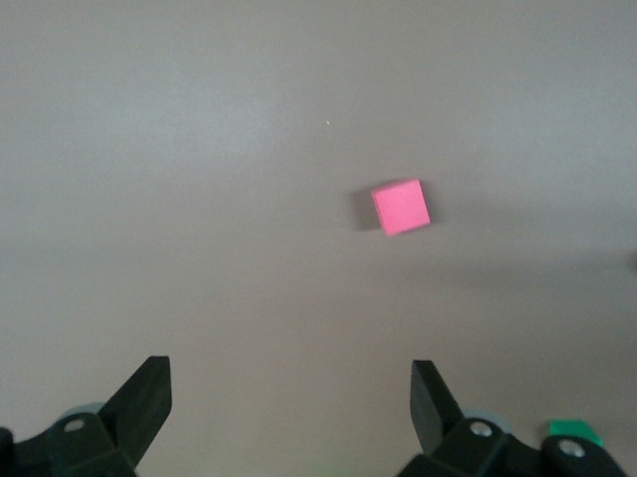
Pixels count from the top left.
Operator: The pink cube near <400, 206>, left or right of the fingertips, and how much? Tell me briefly.
Robot: Maybe 11.8 cm to the right.
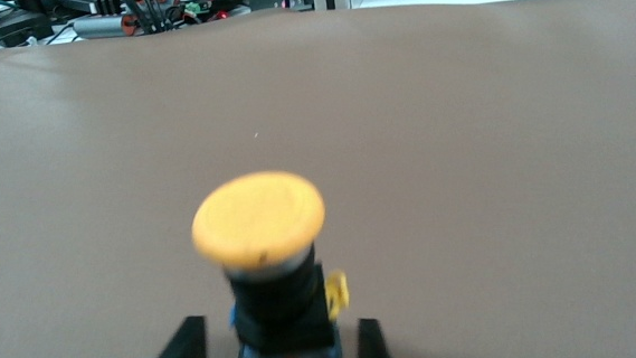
Operator: The button near <258, 217>, left or right of the fingertips, and how much? Tell me briefly.
Robot: Maybe 0.4 cm to the left.
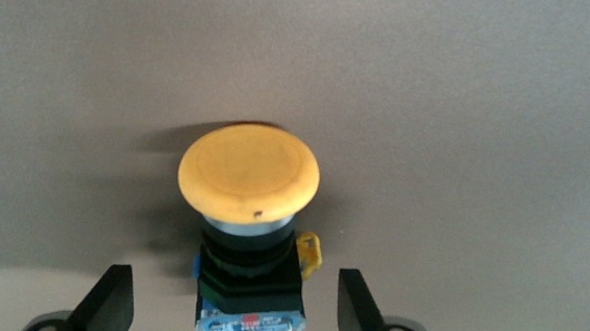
Operator: The button near <249, 187>, left or right of the fingertips, and how much? Tell me briefly.
Robot: Maybe 0.7 cm to the right.
